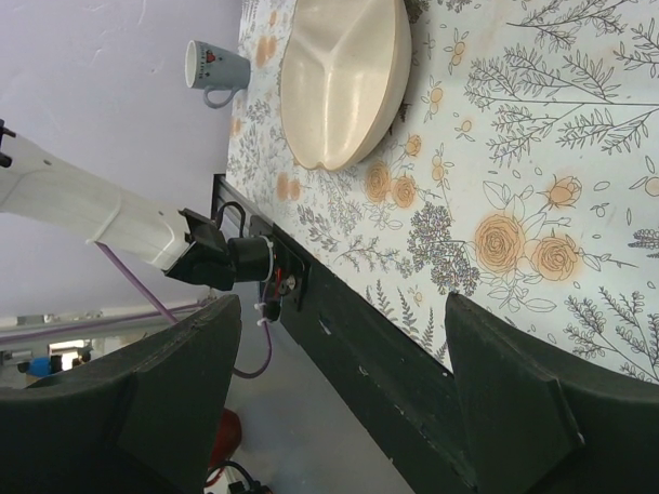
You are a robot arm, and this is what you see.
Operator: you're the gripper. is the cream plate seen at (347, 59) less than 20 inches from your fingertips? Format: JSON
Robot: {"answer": true}
